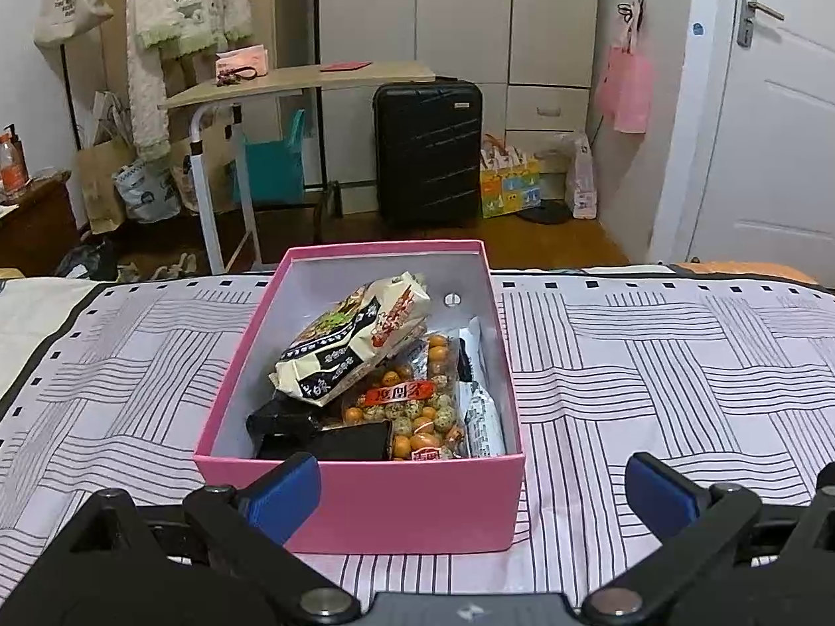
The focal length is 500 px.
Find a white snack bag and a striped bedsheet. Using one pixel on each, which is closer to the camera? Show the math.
White snack bag: at (356, 348), depth ~ 36.8 cm
Striped bedsheet: at (694, 358), depth ~ 50.3 cm
Depths: 36.8 < 50.3
Answer: white snack bag
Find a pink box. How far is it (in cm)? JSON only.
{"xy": [362, 517], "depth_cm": 29.1}
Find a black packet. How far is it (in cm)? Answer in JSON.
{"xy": [322, 441], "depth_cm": 34.0}
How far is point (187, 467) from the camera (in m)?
0.369
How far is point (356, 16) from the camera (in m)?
1.373
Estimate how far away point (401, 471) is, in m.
0.265
